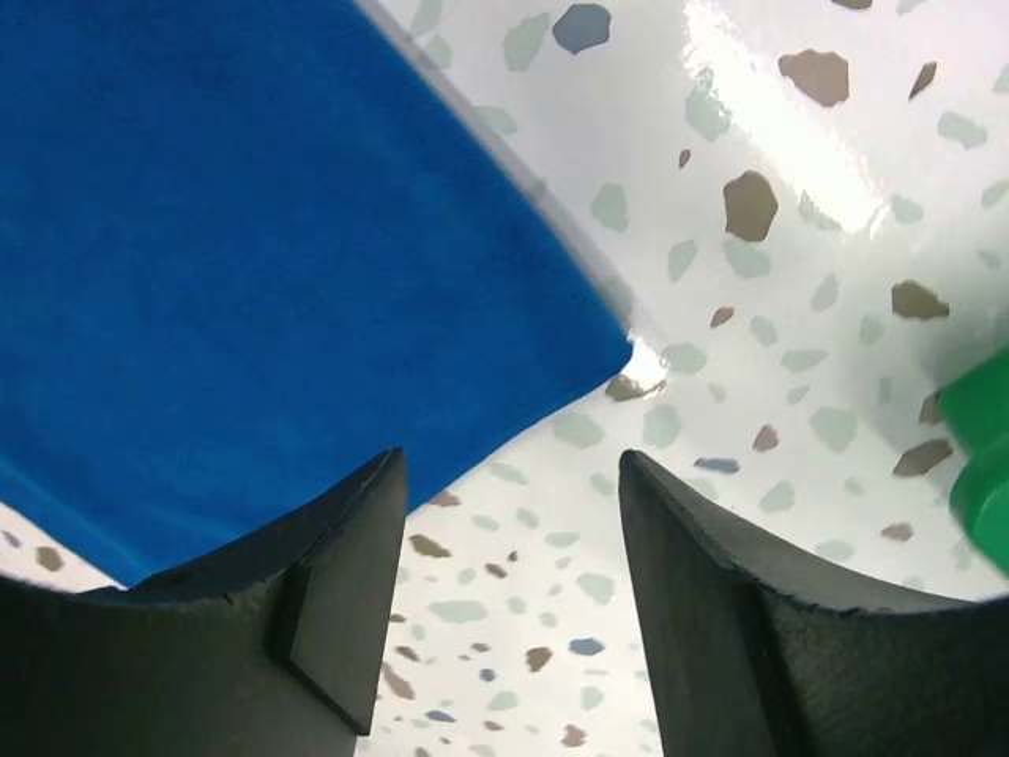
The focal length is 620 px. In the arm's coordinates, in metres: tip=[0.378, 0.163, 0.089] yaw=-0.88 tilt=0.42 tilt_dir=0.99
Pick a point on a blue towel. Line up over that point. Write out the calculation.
Blue towel: pixel (267, 268)
Going straight down, the gripper lands at: (541, 343)
Gap right in the picture ≈ -0.097 m
Gap up in the picture ≈ 0.023 m
Picture right, in the arm's axes = (cos(yaw), sin(yaw)) = (cos(-0.88), sin(-0.88)) = (0.637, -0.771)
Picture up, in the arm's axes = (-sin(yaw), cos(yaw)) = (0.771, 0.637)
Move = gap right × picture right + gap up × picture up = -0.097 × (0.637, -0.771) + 0.023 × (0.771, 0.637) = (-0.044, 0.089) m
New position = tip + move = (0.378, 0.163) + (-0.044, 0.089) = (0.334, 0.252) m
Length of the move = √((-0.044)² + 0.089²) = 0.099 m
Lined up before the move (within 0.02 m)? 0.099 ≥ 0.02, so no
